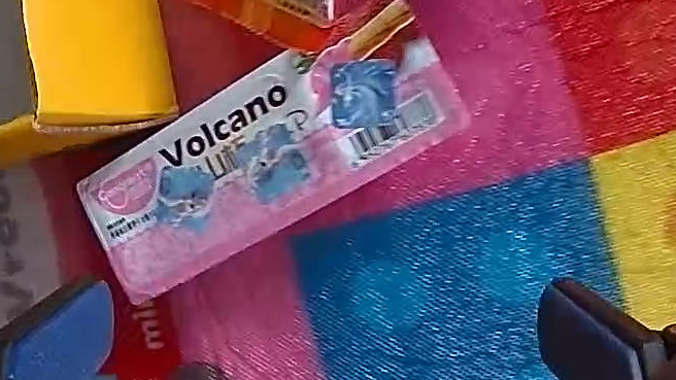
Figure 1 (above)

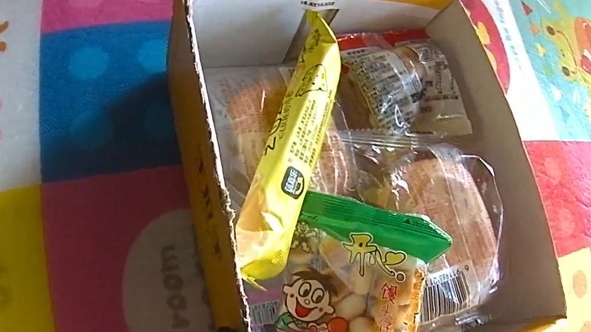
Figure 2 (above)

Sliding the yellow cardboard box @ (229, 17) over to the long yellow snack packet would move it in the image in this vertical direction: down.
